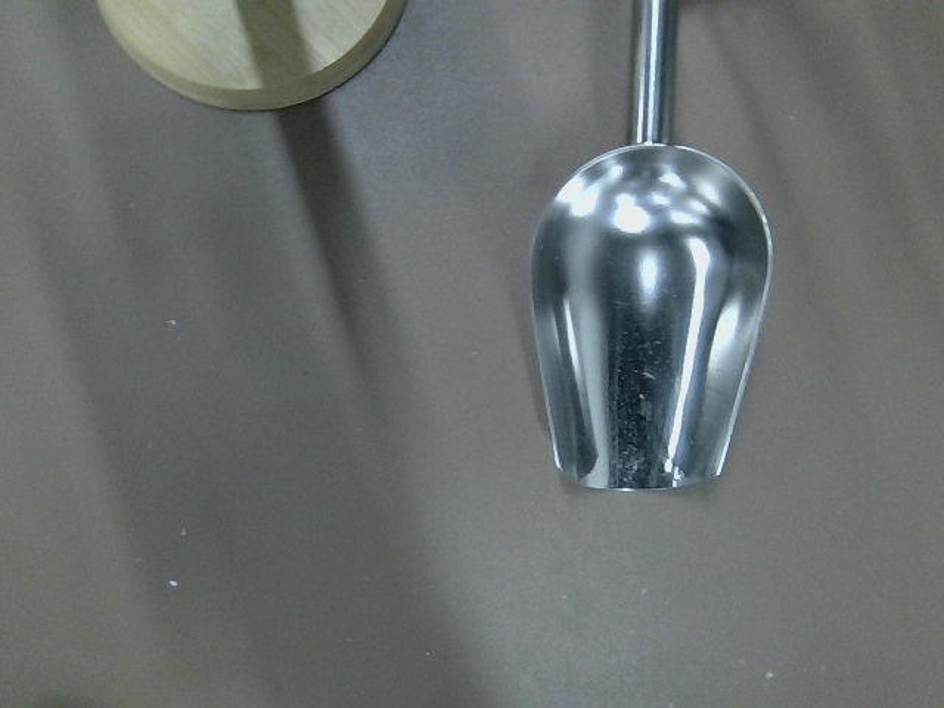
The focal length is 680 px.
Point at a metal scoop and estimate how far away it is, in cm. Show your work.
Location: (651, 257)
Endpoints: (534, 244), (770, 244)
Span in pixels = 770 − 534 = 236 px
True span ≈ 9.5 cm
Depth = focal length × true span ÷ span in pixels = 680 × 9.5 ÷ 236 = 27.4 cm
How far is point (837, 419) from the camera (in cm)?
30.7
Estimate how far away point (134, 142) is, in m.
0.312
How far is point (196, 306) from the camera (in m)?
0.311
